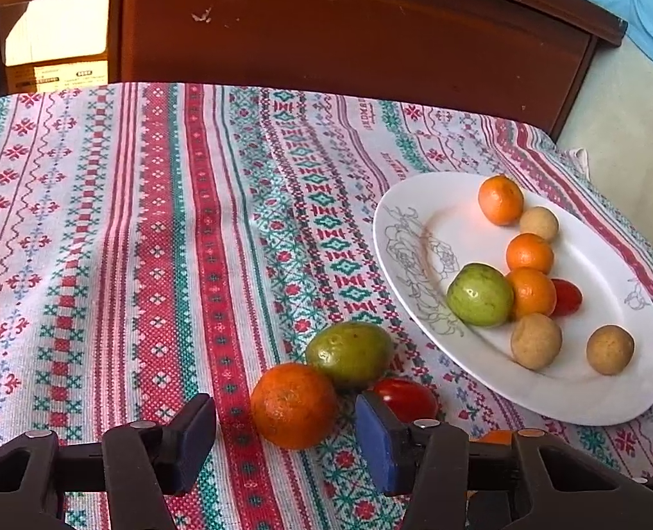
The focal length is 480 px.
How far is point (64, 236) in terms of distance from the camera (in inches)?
8.66

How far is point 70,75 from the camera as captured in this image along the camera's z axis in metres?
0.442

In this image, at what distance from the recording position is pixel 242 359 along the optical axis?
0.194m

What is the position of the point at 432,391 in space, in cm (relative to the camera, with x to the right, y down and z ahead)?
(4.7, 5.5, 20.1)

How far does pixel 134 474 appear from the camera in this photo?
0.075 metres

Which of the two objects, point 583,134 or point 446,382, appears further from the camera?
point 583,134

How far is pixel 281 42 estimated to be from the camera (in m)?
0.354

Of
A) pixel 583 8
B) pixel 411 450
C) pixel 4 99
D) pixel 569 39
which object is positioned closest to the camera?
pixel 411 450

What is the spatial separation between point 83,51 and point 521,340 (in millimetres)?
482

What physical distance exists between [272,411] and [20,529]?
11.0 cm

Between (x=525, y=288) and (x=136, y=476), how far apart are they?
0.206 m

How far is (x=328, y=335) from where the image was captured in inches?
7.35

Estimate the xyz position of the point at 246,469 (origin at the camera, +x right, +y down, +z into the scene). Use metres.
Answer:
(-0.028, 0.073, 0.158)

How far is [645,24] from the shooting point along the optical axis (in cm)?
34.6

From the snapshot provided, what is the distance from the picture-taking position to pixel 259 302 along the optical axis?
0.218 m

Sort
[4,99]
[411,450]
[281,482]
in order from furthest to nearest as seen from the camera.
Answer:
[4,99], [281,482], [411,450]

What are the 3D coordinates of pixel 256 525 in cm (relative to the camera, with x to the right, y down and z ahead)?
(-2.2, 8.8, 14.3)

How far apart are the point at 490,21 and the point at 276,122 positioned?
21.6 centimetres

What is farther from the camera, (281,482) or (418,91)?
(418,91)

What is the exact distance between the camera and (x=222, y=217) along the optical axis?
255mm

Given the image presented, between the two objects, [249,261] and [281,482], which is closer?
[281,482]

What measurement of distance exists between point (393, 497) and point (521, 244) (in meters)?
0.168

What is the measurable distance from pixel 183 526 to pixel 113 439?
72 mm
